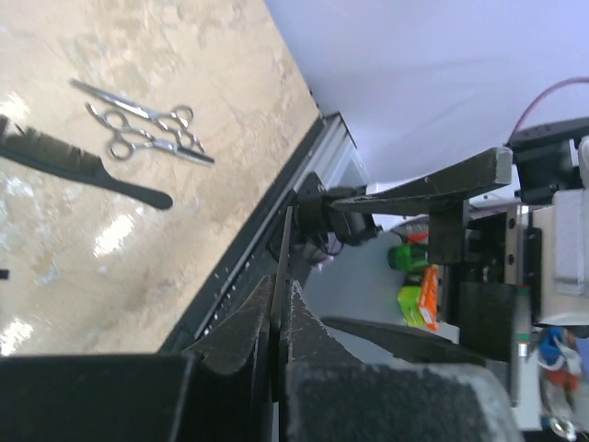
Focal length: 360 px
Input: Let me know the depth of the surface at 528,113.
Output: Approx. 0.641 m
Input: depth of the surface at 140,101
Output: Approx. 0.420 m
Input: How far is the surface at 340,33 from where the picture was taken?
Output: Approx. 0.676 m
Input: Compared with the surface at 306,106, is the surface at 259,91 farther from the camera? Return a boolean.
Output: False
